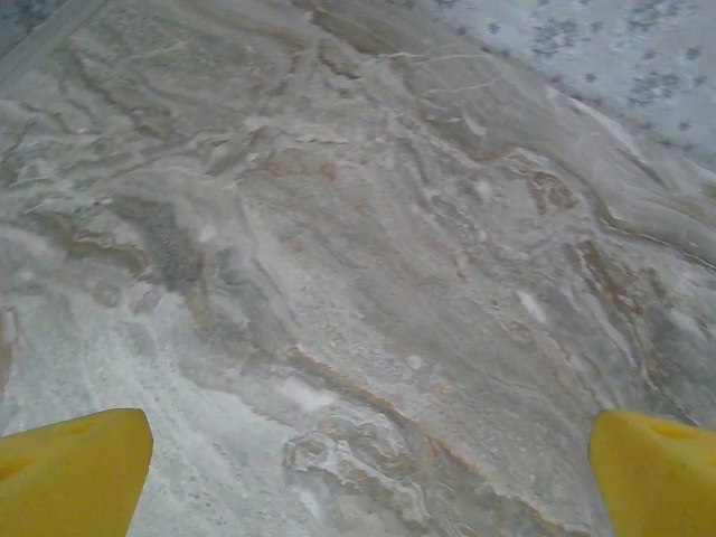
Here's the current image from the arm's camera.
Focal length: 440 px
(1) How far does the spot at 320,85 lie from the point of view of this shot, in m? Reply in plain English.
Solution: It's roughly 0.393m from the lens.
(2) Give me the range from the camera to the spot at 79,115. Measure in m. Reply in plain English.
Solution: Close to 0.330m.
(3) Using depth, how far is the spot at 351,440 from the spot at 382,212, in m? Reply in plain English.
Solution: About 0.176m.
(4) the camera and the spot at 382,212 less than 0.86m apart? Answer yes or no.
Solution: Yes.
(5) Measure how much further back the spot at 465,291 is relative to the spot at 351,440. Measure in m. Reply in plain English.
Solution: Approximately 0.061m.
(6) Q: distance between the spot at 465,291 and the spot at 320,85, in m? Reply in plain English.
Solution: Approximately 0.223m.
(7) Give the 3D distance separating the spot at 79,115 and the spot at 54,49. Measure in m. Reply in plain English.
Solution: Close to 0.067m.
